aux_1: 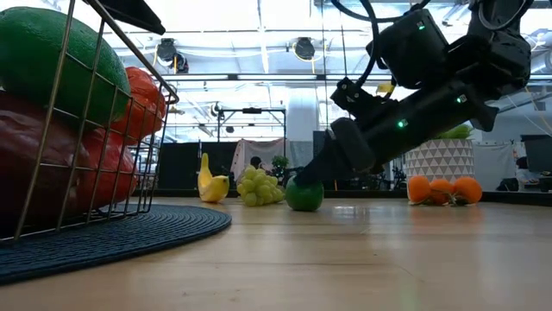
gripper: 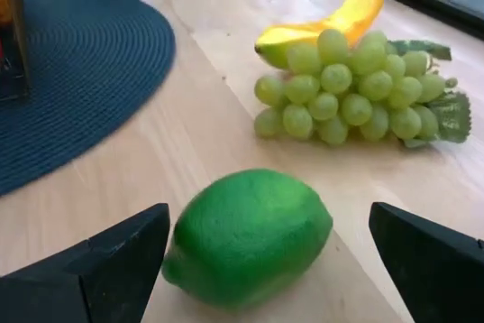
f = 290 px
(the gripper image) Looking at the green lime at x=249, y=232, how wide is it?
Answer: 5.0 cm
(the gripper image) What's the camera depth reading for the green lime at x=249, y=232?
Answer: 9.6 cm
